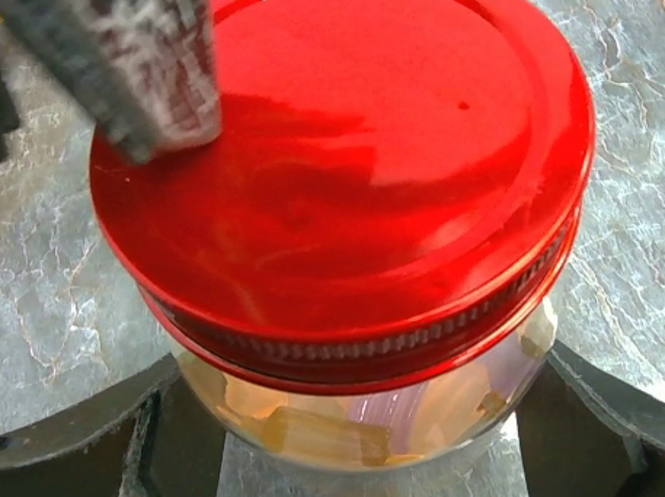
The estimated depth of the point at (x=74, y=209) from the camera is 23.6 centimeters.
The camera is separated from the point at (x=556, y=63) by 7.0 centimeters.
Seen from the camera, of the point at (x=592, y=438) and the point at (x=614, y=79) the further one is the point at (x=614, y=79).
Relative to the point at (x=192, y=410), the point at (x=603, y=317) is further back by 7.2 centimeters.
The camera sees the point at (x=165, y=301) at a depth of 6.3 centimeters.
